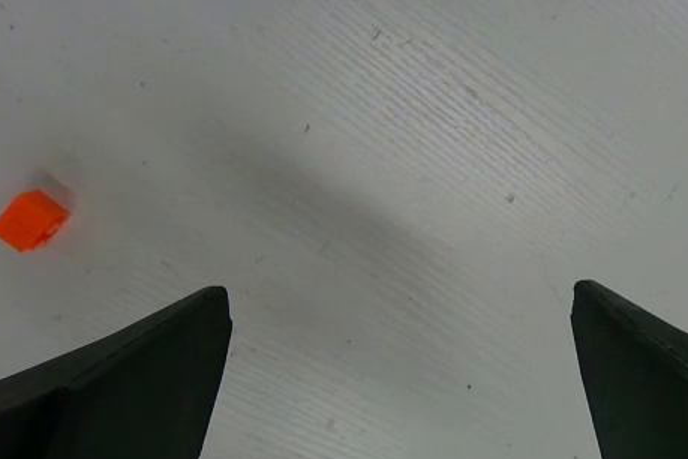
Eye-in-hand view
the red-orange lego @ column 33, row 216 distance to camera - 200 mm
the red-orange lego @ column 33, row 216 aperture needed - 20 mm
